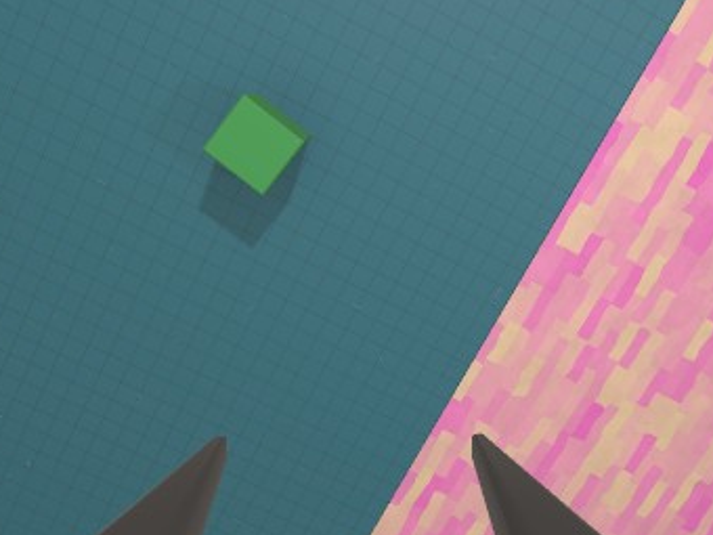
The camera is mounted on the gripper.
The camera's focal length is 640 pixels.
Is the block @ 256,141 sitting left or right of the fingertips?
left

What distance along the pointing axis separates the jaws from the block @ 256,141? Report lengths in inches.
7.8 in

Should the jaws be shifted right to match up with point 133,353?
no

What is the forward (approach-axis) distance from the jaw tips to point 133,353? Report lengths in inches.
10.0 in

